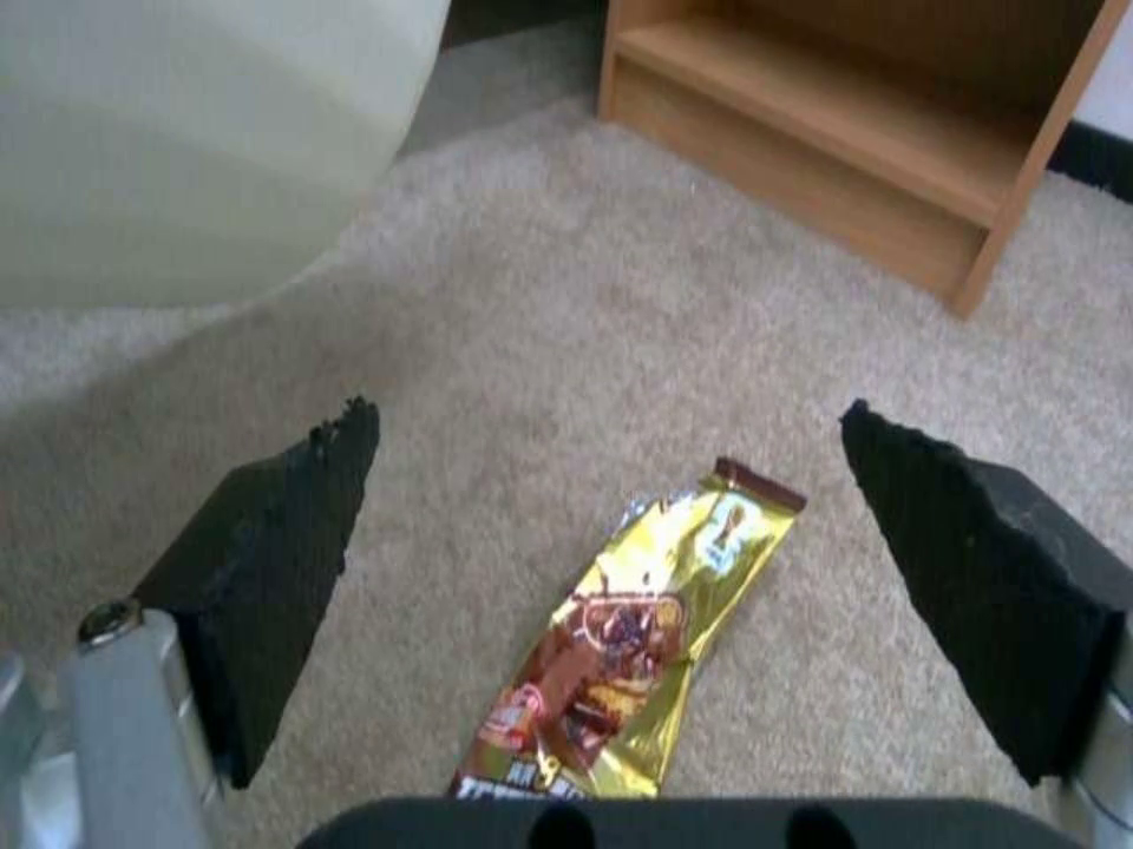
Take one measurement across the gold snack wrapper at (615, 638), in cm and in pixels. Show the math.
Actual span ≈ 6.2 cm
Edge pixels: (557, 608), (692, 678)
Span in the image = √((692 - 557)² + (678 - 608)²) = 152 px
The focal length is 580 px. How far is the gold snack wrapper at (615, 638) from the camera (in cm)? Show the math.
Distance from the camera = focal length × actual span / span in the image = 580 × 6.2 / 152 = 23.7 cm
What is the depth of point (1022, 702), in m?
0.081
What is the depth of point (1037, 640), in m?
0.078
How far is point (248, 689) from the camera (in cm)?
7.7
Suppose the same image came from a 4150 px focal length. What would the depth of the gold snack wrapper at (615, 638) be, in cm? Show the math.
Distance from the camera = focal length × actual span / span in the image = 4150 × 6.2 / 152 = 169.3 cm
